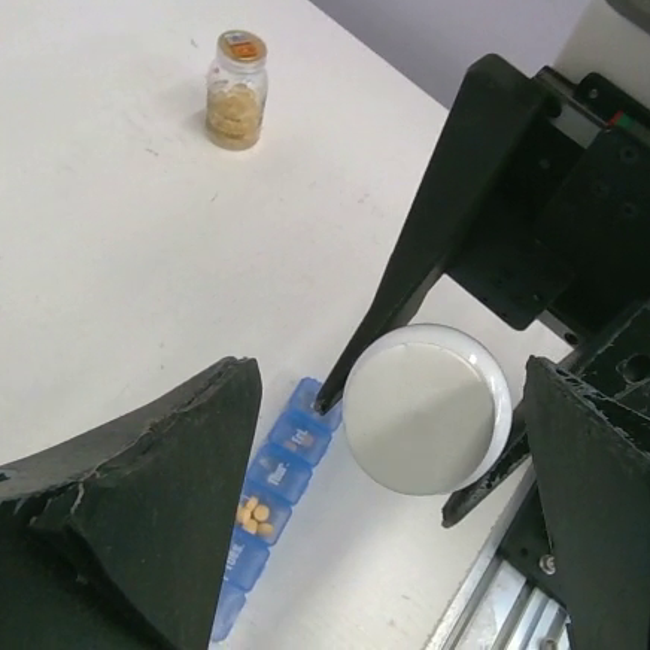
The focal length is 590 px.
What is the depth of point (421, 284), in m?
0.185
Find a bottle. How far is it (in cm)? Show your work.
Position in the image: (236, 82)
Edge pixels: (234, 150), (240, 30)
Apparent size = √((240 − 234)² + (150 − 30)²) = 120 px
Physical size ≈ 10.1 cm
Depth = focal length × physical size / apparent size = 590 × 10.1 / 120 = 49.7 cm
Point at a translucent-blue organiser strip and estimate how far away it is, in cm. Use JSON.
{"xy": [295, 445], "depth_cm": 39.6}
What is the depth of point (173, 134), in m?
0.518
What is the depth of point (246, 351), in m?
0.441
